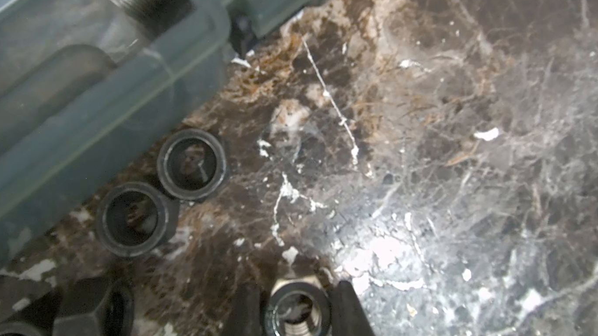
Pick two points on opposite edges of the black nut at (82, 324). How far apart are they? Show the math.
True span ~ 2.2 cm
Edge pixels: (54, 324), (132, 324)
Span in the image = 132 - 54 = 78 px
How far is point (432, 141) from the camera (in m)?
0.110
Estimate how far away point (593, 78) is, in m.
0.119
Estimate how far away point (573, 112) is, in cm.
11.7
